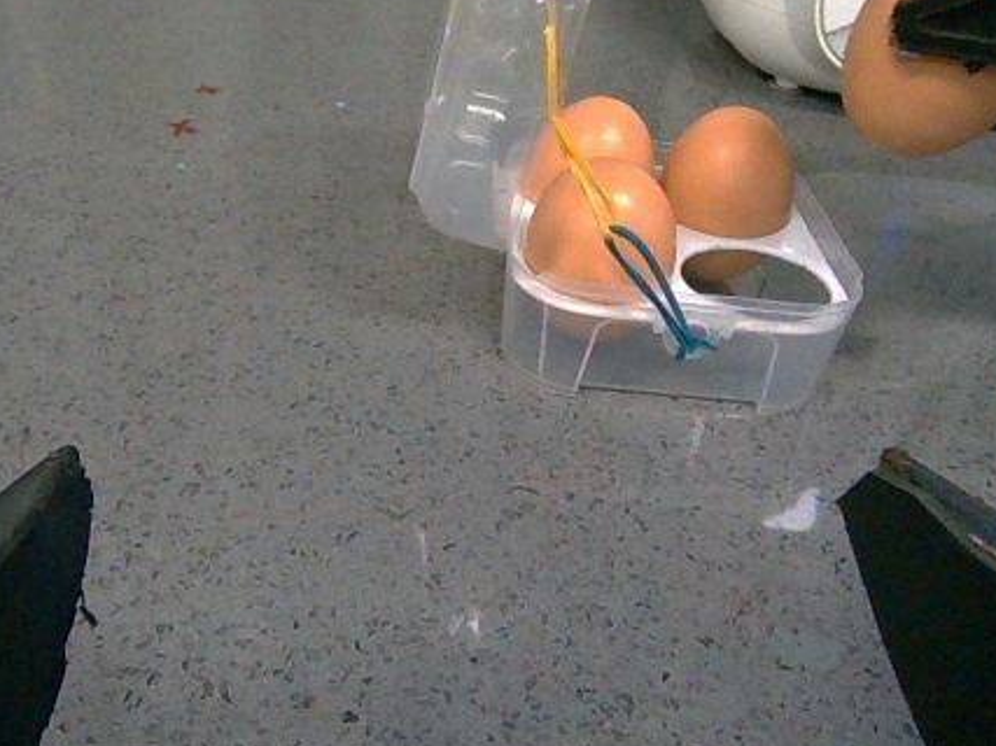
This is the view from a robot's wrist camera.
- Is the target, the egg at (913, 103), left or right of where the fingers are? Use a full sentence.
- In the photo, the egg at (913, 103) is found to the right of the gripper.
- What distance along the pointing axis separates the jaws from the egg at (913, 103)? Use a full sentence.
- Moving straight along its axis, the tool tip reaches the level of the egg at (913, 103) after 15.4cm.
